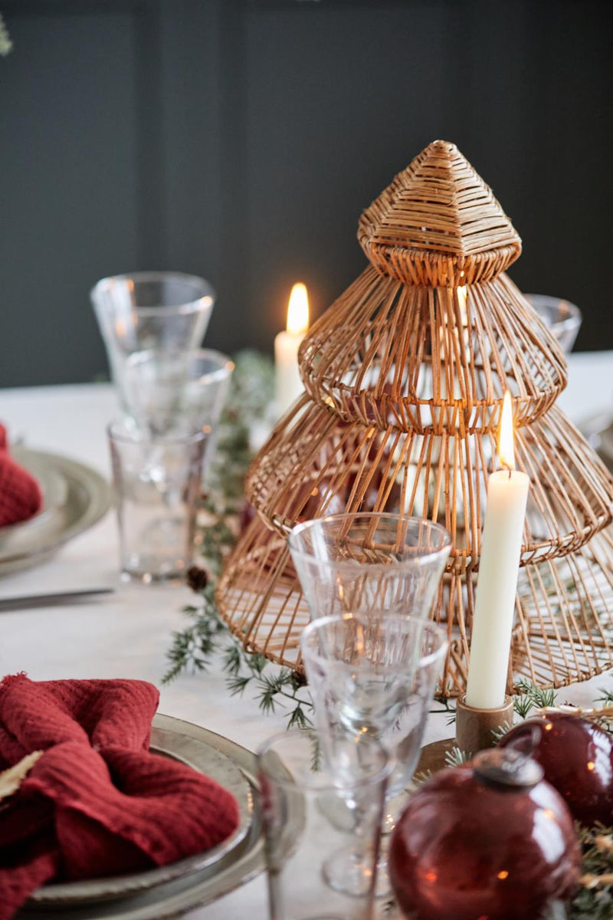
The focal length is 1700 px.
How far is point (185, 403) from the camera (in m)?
1.429
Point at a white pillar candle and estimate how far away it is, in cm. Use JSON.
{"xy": [496, 576], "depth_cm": 89.4}
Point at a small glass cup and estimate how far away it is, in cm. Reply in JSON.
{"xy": [155, 498], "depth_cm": 127.0}
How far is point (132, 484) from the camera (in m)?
1.257
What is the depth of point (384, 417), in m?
0.998
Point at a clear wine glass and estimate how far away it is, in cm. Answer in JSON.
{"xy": [375, 686], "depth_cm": 87.8}
